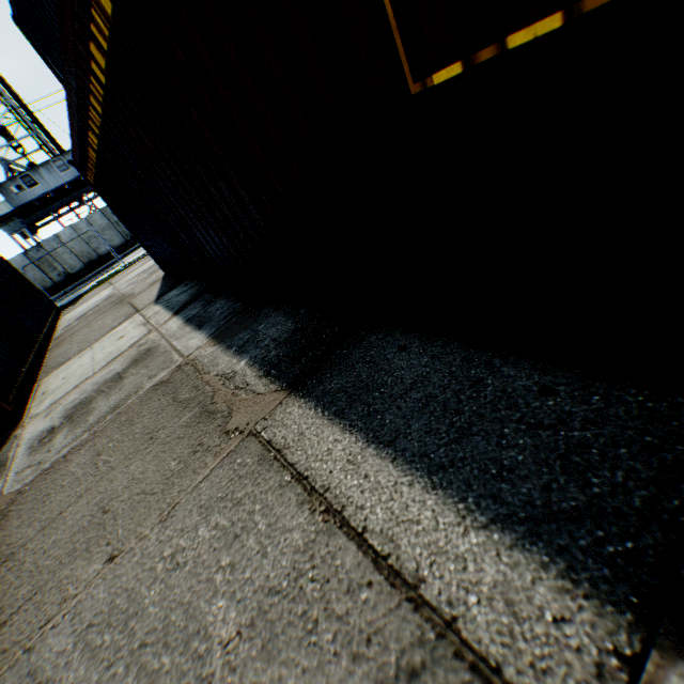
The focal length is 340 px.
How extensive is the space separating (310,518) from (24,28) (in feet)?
40.9

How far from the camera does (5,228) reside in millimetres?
27578

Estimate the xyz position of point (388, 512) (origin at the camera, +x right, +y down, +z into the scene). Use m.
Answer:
(0.20, 0.72, 1.43)

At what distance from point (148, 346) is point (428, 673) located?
4.94 m

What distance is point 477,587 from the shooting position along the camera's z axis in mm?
1111

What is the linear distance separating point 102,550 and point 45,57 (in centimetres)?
1154

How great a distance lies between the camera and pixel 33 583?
2.12 meters

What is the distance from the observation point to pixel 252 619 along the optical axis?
53.4 inches

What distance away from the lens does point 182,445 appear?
8.30ft

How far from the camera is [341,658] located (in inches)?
44.5

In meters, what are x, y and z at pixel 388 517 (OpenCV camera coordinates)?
(0.19, 0.73, 1.42)

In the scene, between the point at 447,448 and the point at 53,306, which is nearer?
the point at 447,448

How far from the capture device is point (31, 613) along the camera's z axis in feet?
6.31

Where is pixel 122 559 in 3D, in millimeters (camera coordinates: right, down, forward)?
(-1237, 1225, 1926)

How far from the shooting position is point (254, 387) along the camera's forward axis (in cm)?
269

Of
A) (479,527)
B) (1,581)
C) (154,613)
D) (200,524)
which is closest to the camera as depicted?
(479,527)

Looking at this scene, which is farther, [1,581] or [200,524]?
[1,581]

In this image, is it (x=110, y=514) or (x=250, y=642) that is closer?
(x=250, y=642)

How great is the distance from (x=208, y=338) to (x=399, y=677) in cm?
358

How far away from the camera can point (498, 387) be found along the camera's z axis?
1.66 meters

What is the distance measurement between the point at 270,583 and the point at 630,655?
3.92 feet

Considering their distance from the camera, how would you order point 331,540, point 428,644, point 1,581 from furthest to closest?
point 1,581, point 331,540, point 428,644

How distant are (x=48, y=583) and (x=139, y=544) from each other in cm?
68
